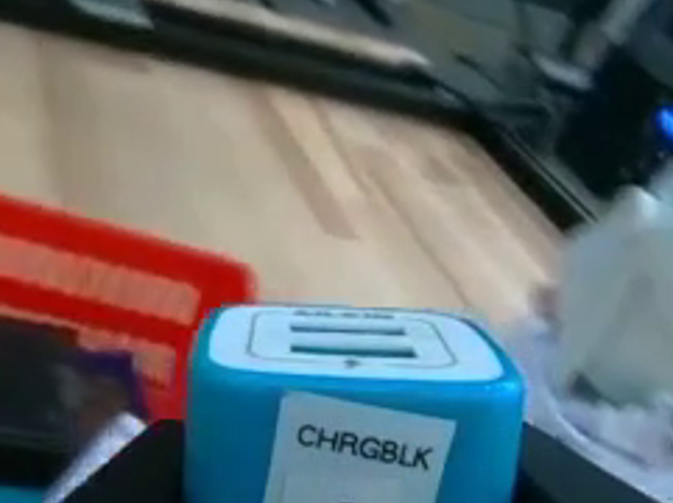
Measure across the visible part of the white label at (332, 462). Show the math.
Physical size ≈ 1.6 cm
Edge pixels: (273, 451), (438, 484)
Size in pixels = sqrt((438 - 273)^2 + (484 - 451)^2) = 168 px
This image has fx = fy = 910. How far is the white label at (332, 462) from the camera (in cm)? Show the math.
Distance from the camera = focal length * physical size / size in pixels = 910 * 1.6 / 168 = 8.7 cm
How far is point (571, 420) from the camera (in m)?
0.382
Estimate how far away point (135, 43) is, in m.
0.622
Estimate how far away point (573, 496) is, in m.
0.081
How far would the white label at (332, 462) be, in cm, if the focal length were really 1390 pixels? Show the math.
Distance from the camera = focal length * physical size / size in pixels = 1390 * 1.6 / 168 = 13.2 cm
